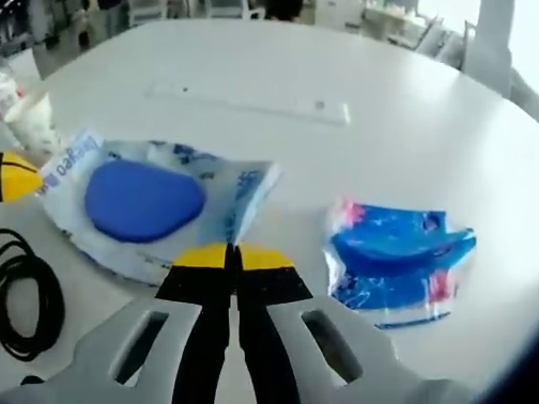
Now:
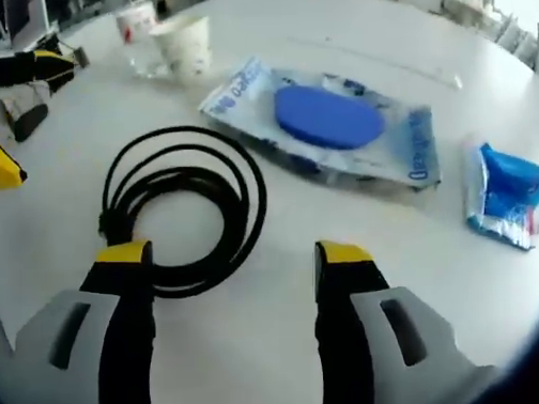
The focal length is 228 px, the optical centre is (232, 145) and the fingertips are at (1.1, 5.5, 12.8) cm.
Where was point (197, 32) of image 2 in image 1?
[39, 115]
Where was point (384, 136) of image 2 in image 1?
[201, 217]
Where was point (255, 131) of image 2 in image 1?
[59, 220]
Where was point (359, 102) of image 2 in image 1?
[182, 172]
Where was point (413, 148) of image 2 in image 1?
[224, 233]
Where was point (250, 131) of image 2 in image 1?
[56, 220]
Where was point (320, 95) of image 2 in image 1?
[138, 170]
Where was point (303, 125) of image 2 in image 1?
[101, 214]
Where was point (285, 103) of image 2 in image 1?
[95, 186]
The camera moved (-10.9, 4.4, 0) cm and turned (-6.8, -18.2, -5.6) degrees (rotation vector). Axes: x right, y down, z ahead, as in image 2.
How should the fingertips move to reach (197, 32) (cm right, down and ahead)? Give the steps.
Same point in image 1: (39, 115)
Lens distortion: too large to triangulate
Depth ~ 22.7 cm
Right of the camera ~ -3.8 cm
Down from the camera ~ -12.5 cm
From the fingertips = (right, down, depth) - fingertips = (-3.8, -12.5, 22.7) - (1.1, 5.5, 12.8) = (-4.9, -18.0, 9.9) cm
If I closed now, would that point be between the fingertips? no
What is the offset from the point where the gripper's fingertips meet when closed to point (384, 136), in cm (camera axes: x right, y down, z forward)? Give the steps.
Same point in image 1: (201, 217)
Lens distortion: too large to triangulate
Depth ~ 15.8 cm
Right of the camera ~ 12.6 cm
Down from the camera ~ -0.8 cm
From the fingertips = (right, down, depth) - fingertips = (12.6, -0.8, 15.8) - (1.1, 5.5, 12.8) = (11.5, -6.3, 3.0) cm
If I closed now, would that point be between the fingertips? no
